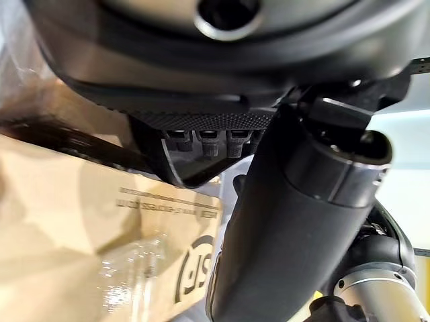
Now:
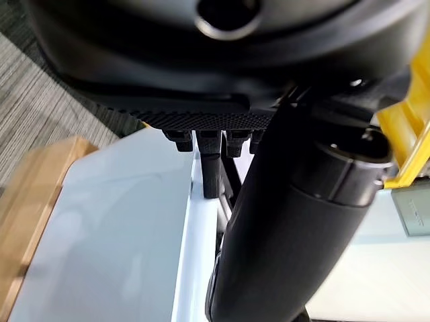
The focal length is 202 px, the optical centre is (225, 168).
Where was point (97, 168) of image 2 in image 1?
out of view
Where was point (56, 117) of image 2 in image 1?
out of view
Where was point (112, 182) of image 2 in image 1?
out of view
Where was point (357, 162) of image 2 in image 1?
on the gripper
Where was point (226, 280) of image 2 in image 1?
on the gripper
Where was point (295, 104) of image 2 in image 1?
on the gripper
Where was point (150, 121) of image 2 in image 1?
on the gripper
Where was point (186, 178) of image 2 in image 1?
out of view
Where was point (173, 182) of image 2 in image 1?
out of view
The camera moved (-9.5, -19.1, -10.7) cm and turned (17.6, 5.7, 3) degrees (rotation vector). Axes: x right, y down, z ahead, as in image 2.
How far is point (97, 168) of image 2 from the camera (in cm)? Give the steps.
In image 1: out of view, so can't triangulate
Depth ≈ 32.7 cm
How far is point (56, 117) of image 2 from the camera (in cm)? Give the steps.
In image 1: out of view, so can't triangulate
Depth ≈ 55.0 cm
